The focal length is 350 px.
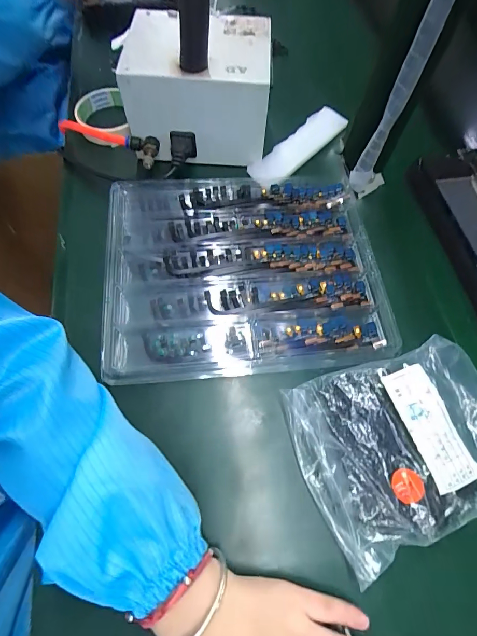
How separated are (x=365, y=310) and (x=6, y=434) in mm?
307

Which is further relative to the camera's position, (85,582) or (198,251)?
(198,251)

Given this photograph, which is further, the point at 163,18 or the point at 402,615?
the point at 163,18

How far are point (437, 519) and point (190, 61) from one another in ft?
1.659

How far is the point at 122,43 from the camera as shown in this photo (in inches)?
20.51

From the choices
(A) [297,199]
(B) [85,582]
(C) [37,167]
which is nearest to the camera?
(B) [85,582]

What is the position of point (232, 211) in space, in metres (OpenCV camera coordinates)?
(-0.007, -0.114, 0.378)

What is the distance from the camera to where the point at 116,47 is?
1.775 feet

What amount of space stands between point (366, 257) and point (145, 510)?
0.996 feet

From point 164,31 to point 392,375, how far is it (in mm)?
459

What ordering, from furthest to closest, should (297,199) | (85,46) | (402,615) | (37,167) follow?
(37,167) → (85,46) → (297,199) → (402,615)

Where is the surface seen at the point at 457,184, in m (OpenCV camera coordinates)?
(0.260, -0.158, 0.419)

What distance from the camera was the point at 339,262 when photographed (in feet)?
1.202

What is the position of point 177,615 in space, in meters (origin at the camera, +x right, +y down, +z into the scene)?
(-0.038, 0.185, 0.219)

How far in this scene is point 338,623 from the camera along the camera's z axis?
0.232 m

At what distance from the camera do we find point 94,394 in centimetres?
25.4

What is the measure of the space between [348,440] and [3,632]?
0.349 metres

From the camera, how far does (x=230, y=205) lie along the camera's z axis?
0.380m

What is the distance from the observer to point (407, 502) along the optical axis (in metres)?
0.275

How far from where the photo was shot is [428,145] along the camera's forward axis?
1.583ft

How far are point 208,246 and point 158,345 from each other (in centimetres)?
11.6

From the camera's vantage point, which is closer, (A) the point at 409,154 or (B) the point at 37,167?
(A) the point at 409,154

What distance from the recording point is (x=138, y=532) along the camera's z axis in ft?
0.701
